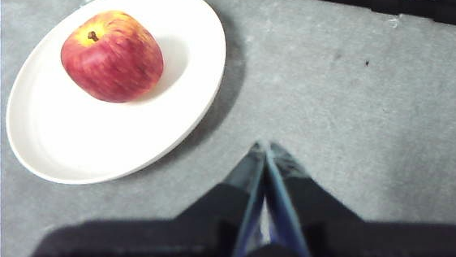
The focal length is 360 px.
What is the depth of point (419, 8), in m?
0.303
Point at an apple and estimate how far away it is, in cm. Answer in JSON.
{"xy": [110, 55], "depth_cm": 27.4}
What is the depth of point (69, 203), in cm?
28.7
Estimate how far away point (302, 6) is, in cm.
34.5
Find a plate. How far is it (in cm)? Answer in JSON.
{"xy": [70, 137], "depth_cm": 30.8}
